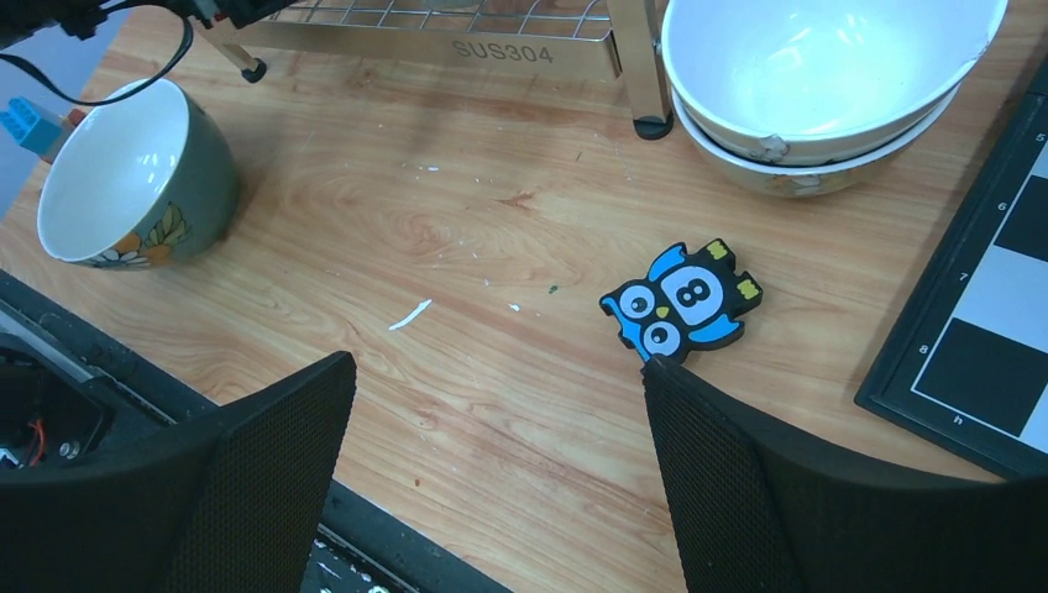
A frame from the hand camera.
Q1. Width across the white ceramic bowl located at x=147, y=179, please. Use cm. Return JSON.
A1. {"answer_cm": 15.3}

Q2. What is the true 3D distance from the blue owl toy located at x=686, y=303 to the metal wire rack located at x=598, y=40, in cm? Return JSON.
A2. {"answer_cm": 13.5}

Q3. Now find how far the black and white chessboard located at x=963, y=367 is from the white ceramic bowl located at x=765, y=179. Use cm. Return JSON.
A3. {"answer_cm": 10.8}

